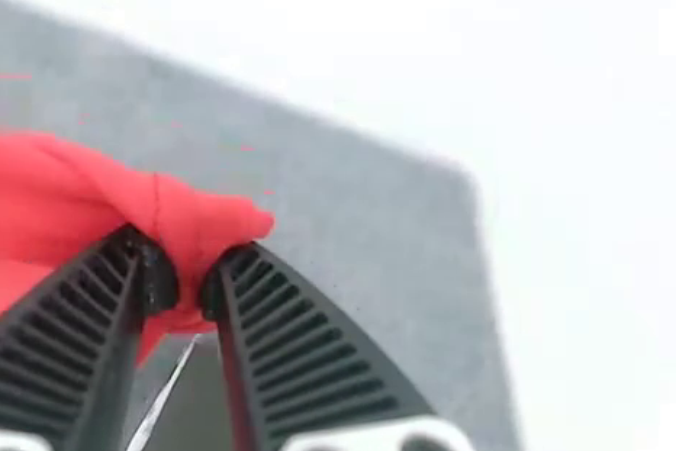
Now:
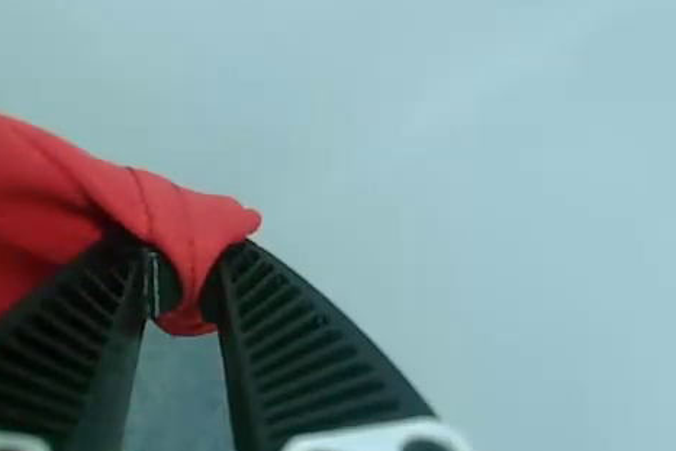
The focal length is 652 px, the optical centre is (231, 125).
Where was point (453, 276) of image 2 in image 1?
out of view
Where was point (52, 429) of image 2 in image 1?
on the gripper
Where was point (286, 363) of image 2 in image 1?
on the gripper
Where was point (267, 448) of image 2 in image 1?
on the gripper
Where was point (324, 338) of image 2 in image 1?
on the gripper
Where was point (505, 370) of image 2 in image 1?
out of view
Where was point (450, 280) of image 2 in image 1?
out of view
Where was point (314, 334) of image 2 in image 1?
on the gripper
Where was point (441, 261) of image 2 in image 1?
out of view
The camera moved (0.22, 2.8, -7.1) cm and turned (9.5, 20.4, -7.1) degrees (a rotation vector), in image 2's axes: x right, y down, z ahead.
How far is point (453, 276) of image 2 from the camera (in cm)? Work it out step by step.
Match in image 1: out of view, so can't triangulate
Estimated depth ~ 35.1 cm
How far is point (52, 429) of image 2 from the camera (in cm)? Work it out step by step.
Match in image 1: it moves with the camera, so can't triangulate
Estimated depth ~ 8.1 cm
